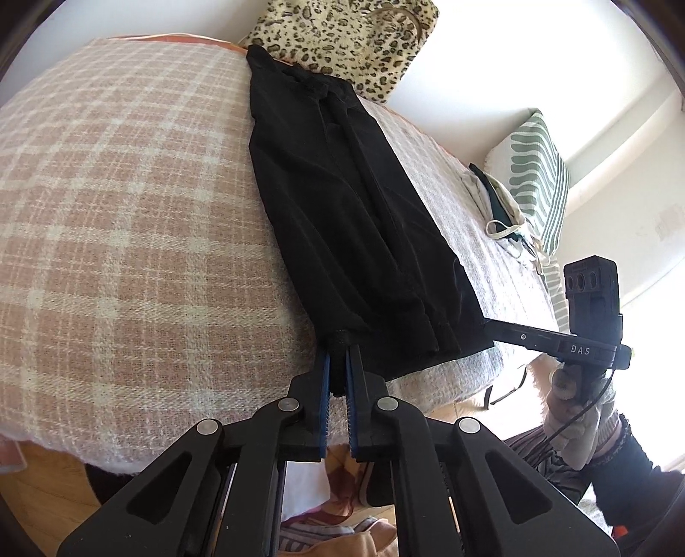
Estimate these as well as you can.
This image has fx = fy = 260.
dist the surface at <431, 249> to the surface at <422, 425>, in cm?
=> 19 cm.
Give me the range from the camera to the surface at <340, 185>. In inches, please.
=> 8 in.
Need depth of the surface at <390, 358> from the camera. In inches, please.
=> 7 in.
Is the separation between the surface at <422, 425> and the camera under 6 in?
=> Yes.
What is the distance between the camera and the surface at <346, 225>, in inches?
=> 8 in.
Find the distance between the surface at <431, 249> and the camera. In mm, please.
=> 233 mm.
